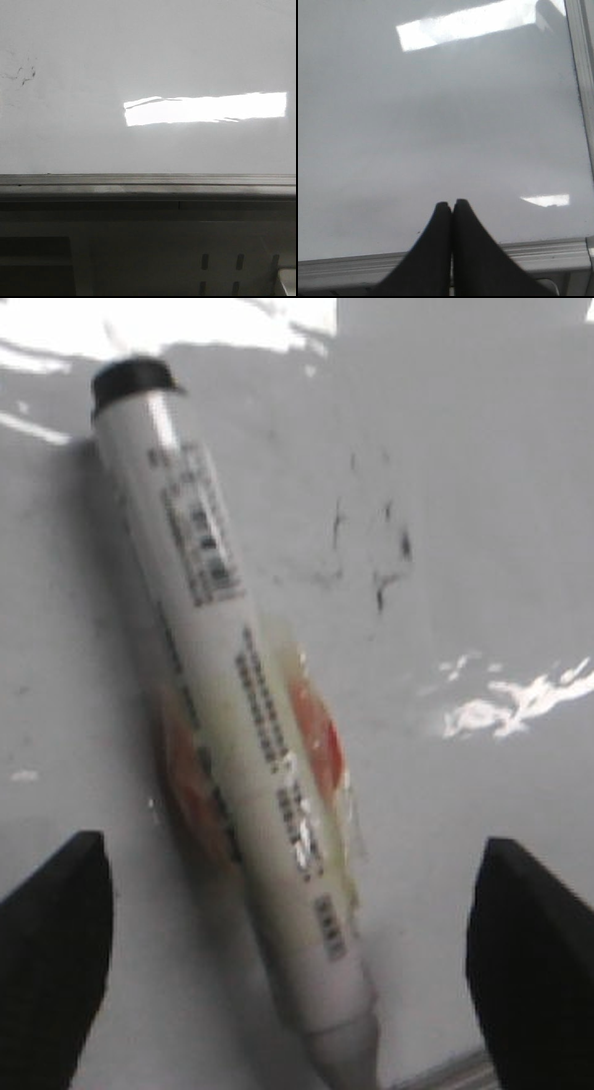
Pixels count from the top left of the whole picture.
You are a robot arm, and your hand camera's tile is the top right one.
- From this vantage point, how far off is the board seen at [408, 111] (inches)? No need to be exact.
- About 9 inches
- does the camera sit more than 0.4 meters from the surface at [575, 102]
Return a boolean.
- False
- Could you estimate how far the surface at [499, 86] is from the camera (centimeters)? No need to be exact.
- About 21 centimeters
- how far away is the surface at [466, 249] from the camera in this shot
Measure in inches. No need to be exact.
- About 3 inches
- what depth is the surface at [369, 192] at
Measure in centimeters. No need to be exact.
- About 21 centimeters
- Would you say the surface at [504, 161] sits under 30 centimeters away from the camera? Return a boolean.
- True
